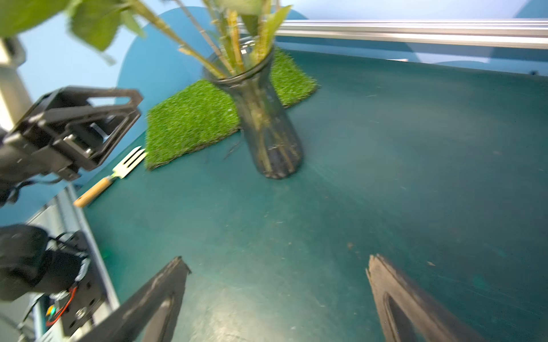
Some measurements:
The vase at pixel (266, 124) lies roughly 9.3 in from the fingertips.
